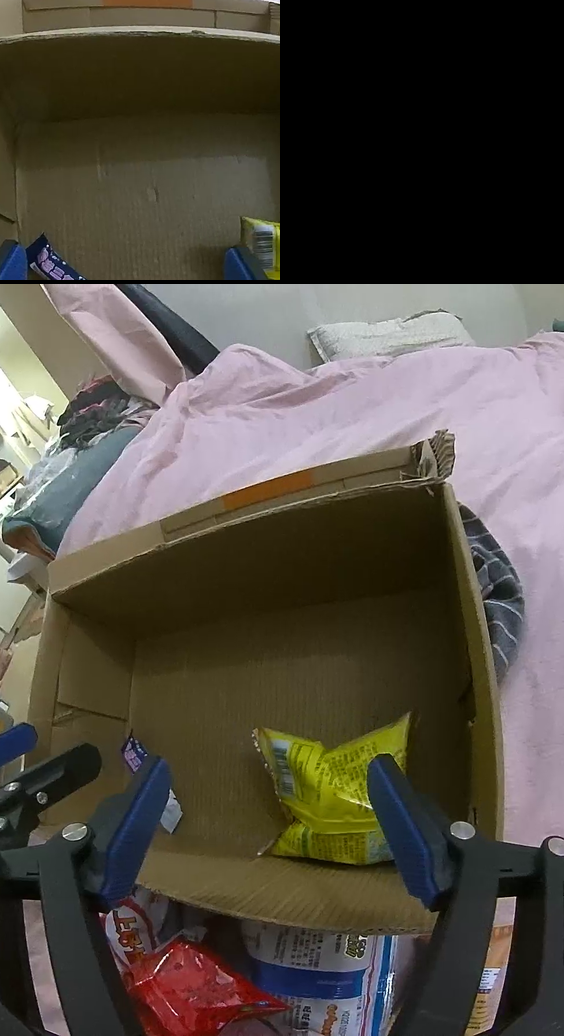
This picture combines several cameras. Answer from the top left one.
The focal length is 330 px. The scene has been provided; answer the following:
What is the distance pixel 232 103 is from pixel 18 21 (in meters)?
0.210

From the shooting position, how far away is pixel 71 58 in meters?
0.177

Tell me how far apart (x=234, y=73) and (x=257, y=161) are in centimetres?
8.9

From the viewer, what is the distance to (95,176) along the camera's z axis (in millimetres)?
240

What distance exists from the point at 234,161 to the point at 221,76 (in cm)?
7.8

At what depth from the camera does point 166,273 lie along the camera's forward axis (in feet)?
0.719

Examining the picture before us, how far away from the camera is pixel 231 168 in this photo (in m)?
0.257

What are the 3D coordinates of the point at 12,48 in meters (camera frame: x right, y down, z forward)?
(-0.066, -0.049, 0.159)

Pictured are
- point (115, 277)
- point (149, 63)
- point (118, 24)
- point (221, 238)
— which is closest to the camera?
point (149, 63)

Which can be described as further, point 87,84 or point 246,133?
point 246,133

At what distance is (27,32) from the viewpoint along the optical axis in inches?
12.23

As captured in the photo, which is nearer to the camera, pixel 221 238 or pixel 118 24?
pixel 221 238

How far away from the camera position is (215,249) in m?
0.230

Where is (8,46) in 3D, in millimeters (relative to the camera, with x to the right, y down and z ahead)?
(-68, -50, 157)

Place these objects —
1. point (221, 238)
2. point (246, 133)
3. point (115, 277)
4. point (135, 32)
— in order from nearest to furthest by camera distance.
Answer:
1. point (135, 32)
2. point (115, 277)
3. point (221, 238)
4. point (246, 133)

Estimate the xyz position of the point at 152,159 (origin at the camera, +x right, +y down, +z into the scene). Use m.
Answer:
(0.010, 0.015, 0.250)

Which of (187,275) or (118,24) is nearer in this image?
(187,275)

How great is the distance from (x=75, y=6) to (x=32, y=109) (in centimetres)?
14.7

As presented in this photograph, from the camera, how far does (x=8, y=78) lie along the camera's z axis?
0.599ft

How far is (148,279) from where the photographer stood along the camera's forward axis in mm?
215

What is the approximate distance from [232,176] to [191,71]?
0.097 meters

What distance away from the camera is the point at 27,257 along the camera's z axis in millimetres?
201

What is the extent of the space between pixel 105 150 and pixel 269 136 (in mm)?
143
